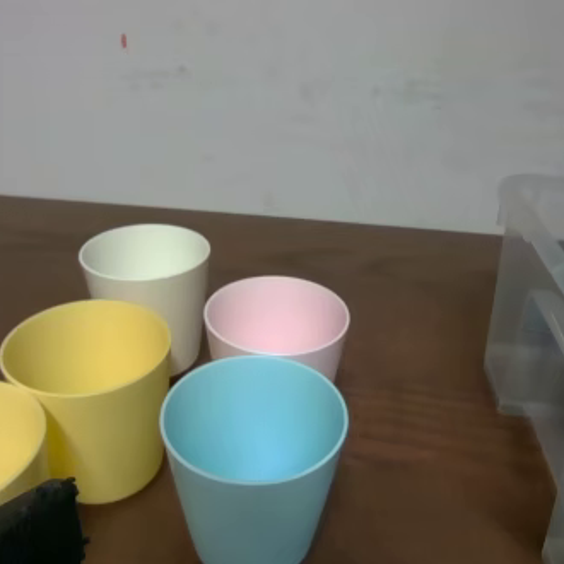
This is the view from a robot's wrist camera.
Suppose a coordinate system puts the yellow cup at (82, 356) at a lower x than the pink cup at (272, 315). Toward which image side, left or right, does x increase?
Right
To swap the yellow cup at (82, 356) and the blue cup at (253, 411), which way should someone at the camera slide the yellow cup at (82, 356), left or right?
Right
